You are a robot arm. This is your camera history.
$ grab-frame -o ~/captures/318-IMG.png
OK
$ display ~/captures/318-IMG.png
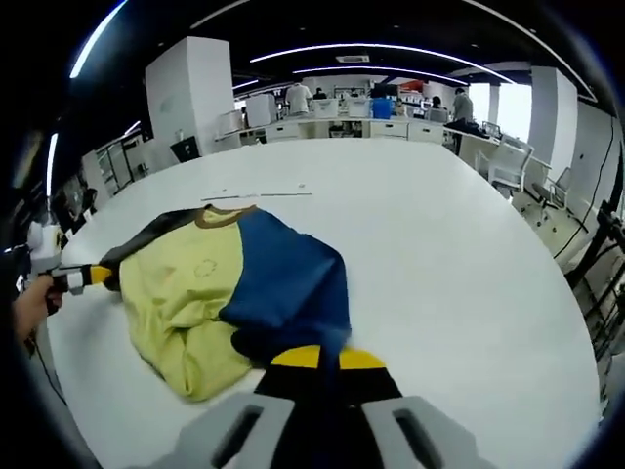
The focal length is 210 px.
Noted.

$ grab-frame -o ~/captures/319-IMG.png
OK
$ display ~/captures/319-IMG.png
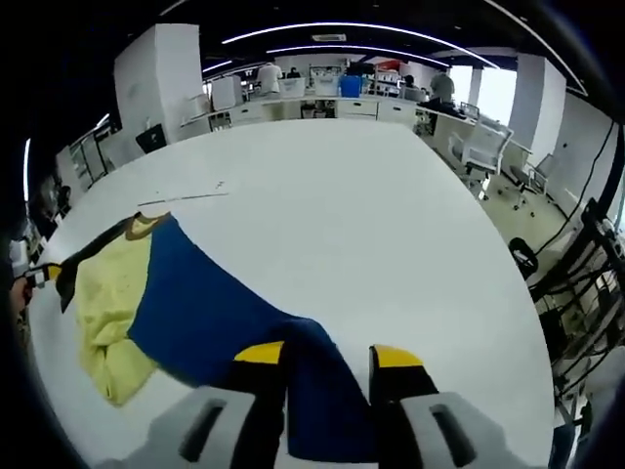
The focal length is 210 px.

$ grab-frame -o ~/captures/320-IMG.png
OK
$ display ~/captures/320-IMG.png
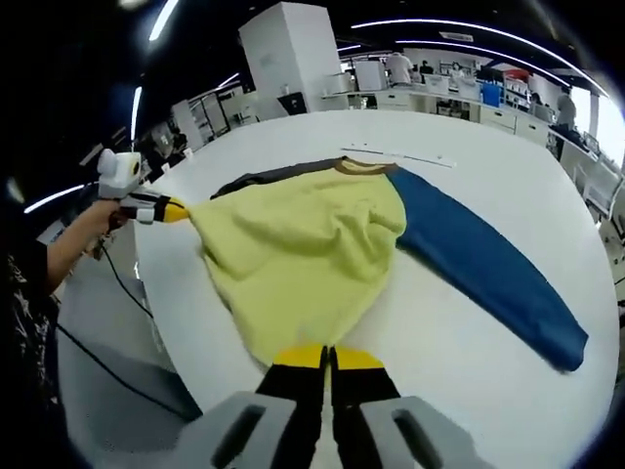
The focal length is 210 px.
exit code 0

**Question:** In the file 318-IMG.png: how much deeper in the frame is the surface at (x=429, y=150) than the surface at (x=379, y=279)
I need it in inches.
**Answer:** 17.0 inches

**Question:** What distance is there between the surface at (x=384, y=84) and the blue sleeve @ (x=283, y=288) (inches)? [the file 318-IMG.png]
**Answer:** 250.1 inches

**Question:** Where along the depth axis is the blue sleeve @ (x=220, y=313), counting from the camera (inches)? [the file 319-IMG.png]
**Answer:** 6.7 inches

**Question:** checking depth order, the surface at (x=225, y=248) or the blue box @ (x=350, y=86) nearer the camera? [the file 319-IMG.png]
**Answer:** the surface at (x=225, y=248)

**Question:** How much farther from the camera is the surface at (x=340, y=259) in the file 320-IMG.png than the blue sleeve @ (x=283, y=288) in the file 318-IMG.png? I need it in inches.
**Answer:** 1.3 inches

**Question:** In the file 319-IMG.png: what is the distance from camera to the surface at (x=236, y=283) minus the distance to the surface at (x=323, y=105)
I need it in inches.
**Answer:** -147.8 inches

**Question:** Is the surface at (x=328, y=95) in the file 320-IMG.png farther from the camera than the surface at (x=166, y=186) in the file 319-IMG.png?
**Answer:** yes

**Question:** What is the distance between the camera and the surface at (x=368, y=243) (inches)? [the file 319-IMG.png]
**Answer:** 9.1 inches

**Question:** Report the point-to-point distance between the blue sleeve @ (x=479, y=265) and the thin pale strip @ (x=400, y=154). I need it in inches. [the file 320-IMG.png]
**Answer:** 13.2 inches

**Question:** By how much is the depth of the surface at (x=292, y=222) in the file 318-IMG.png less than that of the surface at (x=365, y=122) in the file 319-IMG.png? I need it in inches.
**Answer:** 14.5 inches

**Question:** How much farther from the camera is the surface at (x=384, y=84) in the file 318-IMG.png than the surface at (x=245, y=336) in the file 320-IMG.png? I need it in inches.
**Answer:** 157.2 inches

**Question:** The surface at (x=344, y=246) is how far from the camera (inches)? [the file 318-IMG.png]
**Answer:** 10.0 inches

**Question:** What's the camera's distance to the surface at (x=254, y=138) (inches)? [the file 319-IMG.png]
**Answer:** 22.5 inches

